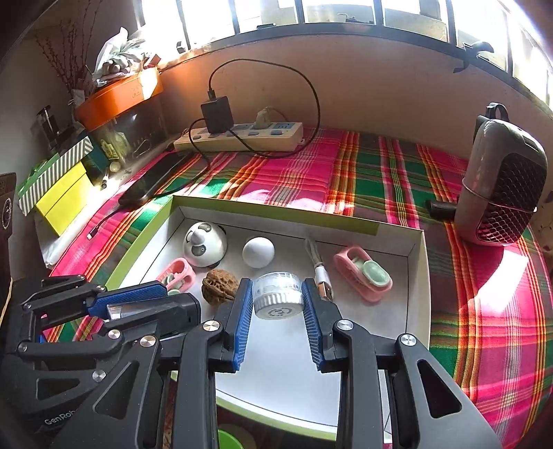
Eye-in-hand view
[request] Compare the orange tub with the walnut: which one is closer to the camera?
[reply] walnut
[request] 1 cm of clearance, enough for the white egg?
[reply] no
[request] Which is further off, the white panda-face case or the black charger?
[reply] black charger
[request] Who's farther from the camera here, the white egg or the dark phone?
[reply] dark phone
